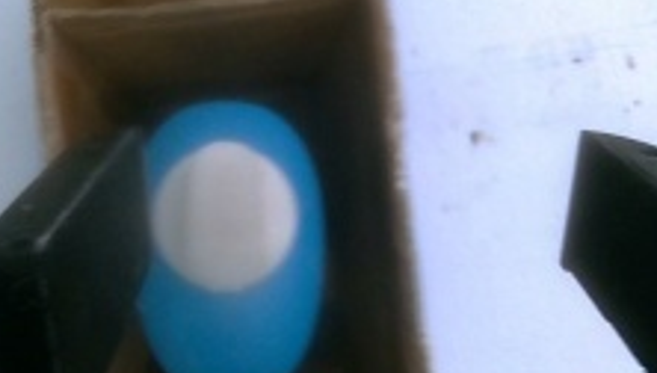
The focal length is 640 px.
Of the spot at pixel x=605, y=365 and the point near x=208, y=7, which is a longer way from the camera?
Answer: The spot at pixel x=605, y=365 is more distant.
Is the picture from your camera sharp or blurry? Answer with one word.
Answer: Blurry
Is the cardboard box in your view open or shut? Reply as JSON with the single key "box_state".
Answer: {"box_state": "open"}
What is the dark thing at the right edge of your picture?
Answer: It is one of the black fingers of my gripper.
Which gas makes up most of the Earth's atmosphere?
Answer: Nitrogen makes up most of the Earth's atmosphere.
